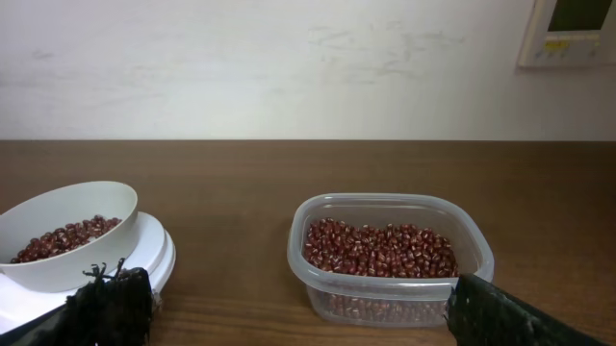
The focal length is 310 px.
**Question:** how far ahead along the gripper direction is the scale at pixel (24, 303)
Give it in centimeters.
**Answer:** Approx. 11.5 centimeters

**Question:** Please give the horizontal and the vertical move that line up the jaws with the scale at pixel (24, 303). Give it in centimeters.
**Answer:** 23.3 centimeters to the left, then 13.4 centimeters down

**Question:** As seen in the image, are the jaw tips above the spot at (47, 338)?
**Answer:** Yes

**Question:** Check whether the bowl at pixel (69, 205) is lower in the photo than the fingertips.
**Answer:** No

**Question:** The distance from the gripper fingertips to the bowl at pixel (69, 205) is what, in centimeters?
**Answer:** Approx. 33.7 centimeters

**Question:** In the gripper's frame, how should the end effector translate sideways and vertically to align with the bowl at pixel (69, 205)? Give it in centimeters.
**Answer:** 24.8 centimeters to the left, then 9.4 centimeters down

